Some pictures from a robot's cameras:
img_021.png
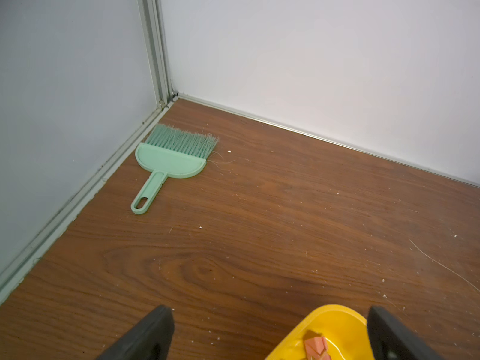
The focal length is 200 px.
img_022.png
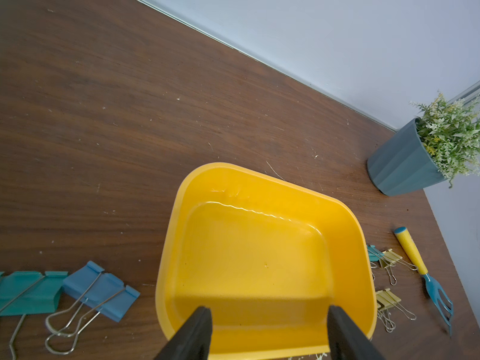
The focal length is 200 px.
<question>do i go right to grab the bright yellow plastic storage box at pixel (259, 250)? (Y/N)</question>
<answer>N.</answer>
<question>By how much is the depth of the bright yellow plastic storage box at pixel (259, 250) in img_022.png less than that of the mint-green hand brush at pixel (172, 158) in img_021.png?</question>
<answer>11.4 centimetres.</answer>
